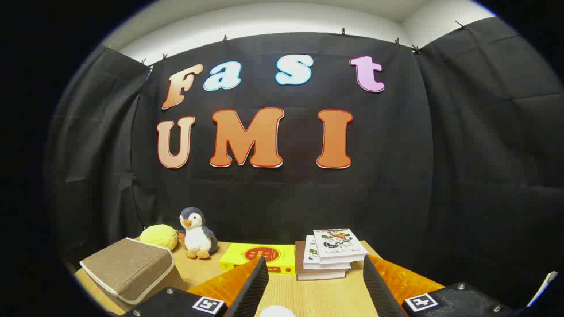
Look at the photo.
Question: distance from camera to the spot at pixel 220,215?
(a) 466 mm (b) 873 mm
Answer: b

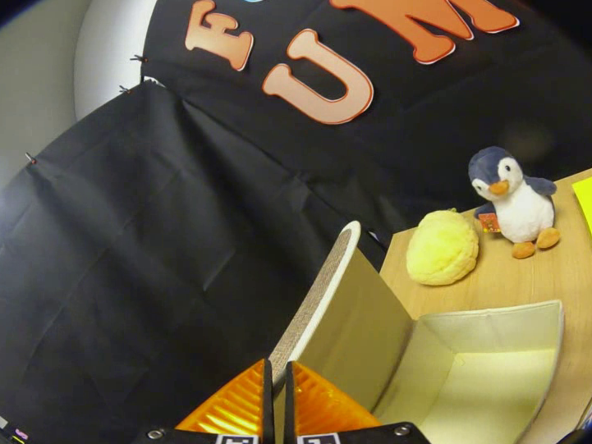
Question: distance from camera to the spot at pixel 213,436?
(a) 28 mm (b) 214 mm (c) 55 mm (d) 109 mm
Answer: c

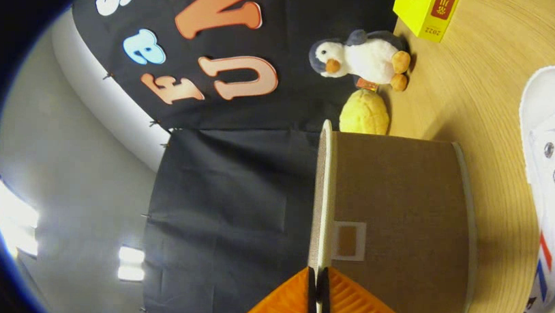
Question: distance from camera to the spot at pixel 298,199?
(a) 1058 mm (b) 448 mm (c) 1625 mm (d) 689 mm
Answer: a

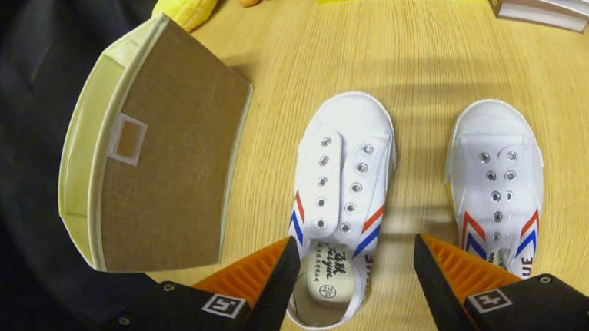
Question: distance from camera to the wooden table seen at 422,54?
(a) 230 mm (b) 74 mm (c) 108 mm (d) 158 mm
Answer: a

